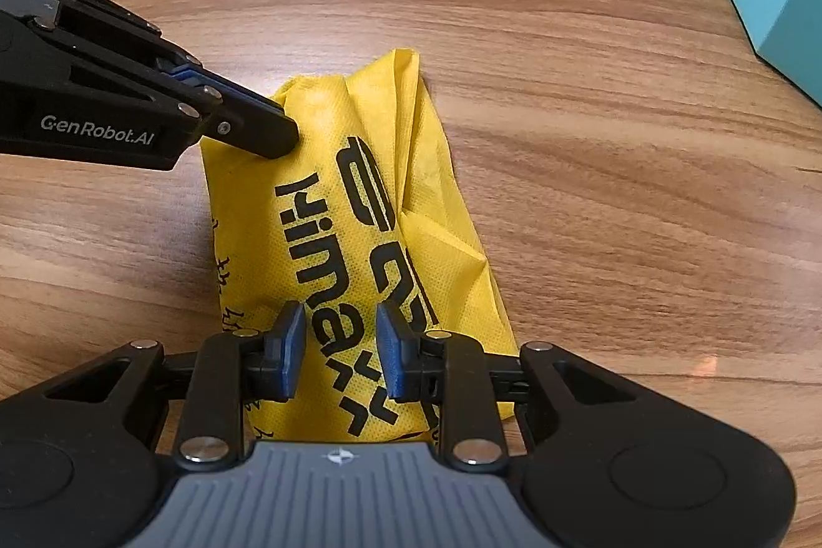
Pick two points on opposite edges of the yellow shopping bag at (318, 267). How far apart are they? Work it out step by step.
Real span: about 11.3 cm
Endpoints: (220, 295), (472, 224)
Span in pixels = sqrt((472 - 220)^2 + (295 - 224)^2) = 262 px
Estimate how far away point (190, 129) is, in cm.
12.6
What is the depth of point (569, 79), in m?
0.23
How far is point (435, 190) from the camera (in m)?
0.21
